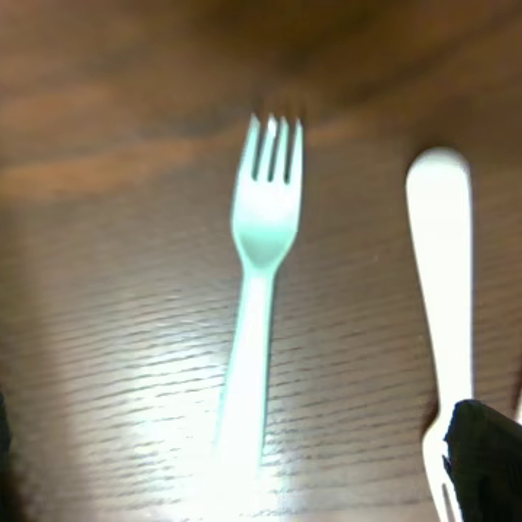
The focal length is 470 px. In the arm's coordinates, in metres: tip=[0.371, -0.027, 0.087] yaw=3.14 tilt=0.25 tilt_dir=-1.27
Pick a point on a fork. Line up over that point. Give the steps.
Fork: at (263, 248)
Going straight down, the gripper lands at: (243, 295)
Offset right in the image ~ 0.008 m
Offset up in the image ~ 0.020 m
Image right, in the arm's axes = (cos(yaw), sin(yaw)) = (cos(3.14), sin(3.14)) = (-1.000, 0.002)
Image up, in the arm's axes = (-sin(yaw), cos(yaw)) = (-0.002, -1.000)
Move = offset right * image right + offset up * image up = 0.008 * (-1.000, 0.002) + 0.020 * (-0.002, -1.000) = (-0.008, -0.020) m
New position = tip + move = (0.371, -0.027) + (-0.008, -0.020) = (0.363, -0.047) m
Distance to move = sqrt((-0.008)**2 + (-0.020)**2) = 0.022 m
Lined up before moving (within 0.02 m)? 0.022 >= 0.02, so no
